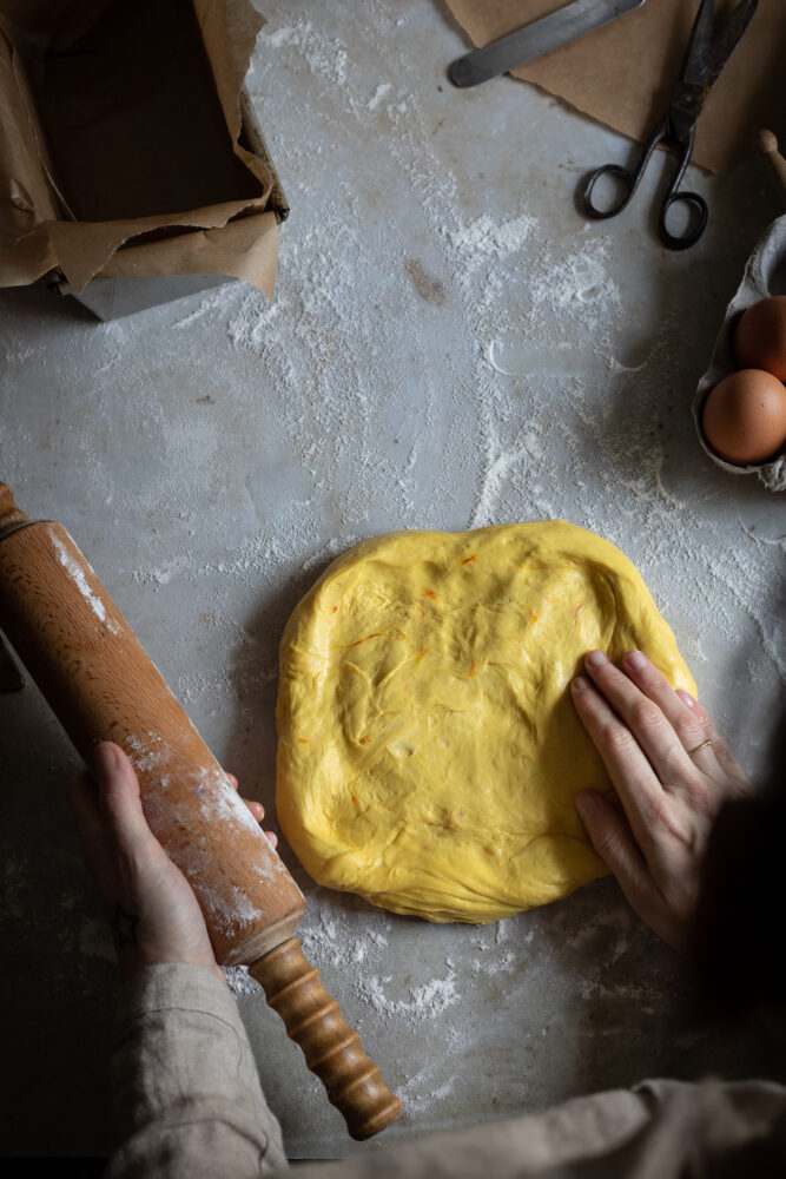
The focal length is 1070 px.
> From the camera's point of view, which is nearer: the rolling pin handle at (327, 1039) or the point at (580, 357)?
The rolling pin handle at (327, 1039).
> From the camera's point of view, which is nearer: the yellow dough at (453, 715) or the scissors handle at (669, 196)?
The yellow dough.
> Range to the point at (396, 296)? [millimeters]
667 mm.
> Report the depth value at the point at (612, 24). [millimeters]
683 mm.
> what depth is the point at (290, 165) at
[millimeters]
678 mm.
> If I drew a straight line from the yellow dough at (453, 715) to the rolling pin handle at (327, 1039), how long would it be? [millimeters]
175 mm.
